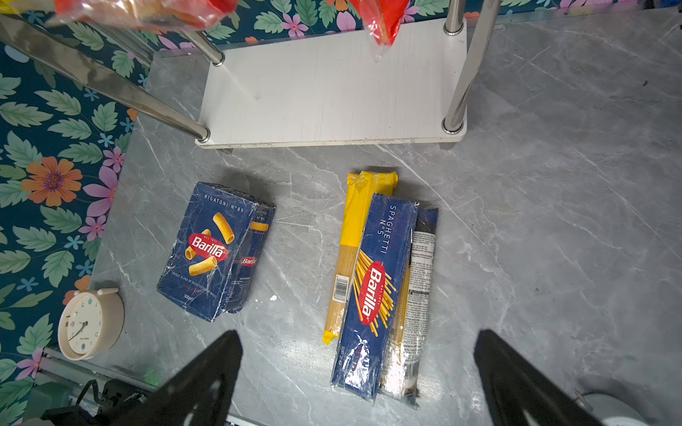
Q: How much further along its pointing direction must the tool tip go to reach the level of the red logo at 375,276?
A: 8.0 inches.
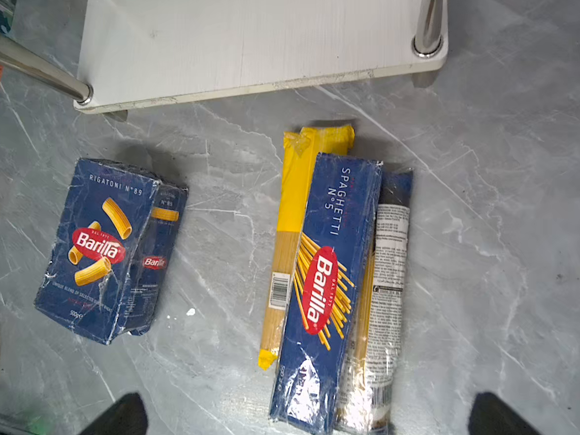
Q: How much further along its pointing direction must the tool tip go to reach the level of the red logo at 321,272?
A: 8.5 inches.
